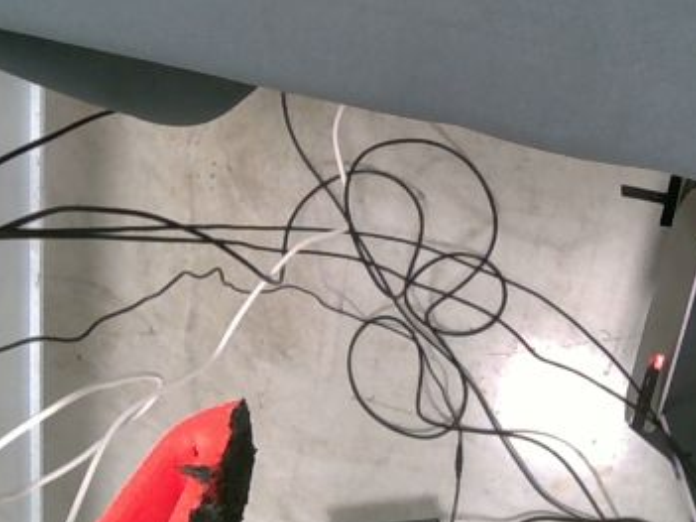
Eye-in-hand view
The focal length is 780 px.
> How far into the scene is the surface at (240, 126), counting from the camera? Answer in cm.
128.3 cm
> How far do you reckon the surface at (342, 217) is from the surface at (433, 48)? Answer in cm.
102.7 cm
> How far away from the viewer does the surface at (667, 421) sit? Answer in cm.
88.0 cm
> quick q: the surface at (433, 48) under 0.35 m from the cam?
Yes
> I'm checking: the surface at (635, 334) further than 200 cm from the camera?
No
